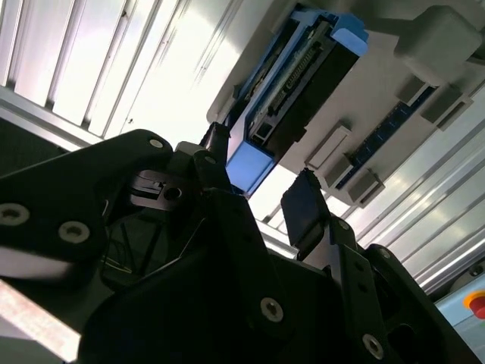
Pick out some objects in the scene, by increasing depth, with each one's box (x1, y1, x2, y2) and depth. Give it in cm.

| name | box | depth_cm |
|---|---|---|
| blue plastic holder | [227, 8, 368, 195] | 16.7 |
| red emergency stop button | [464, 290, 485, 319] | 38.6 |

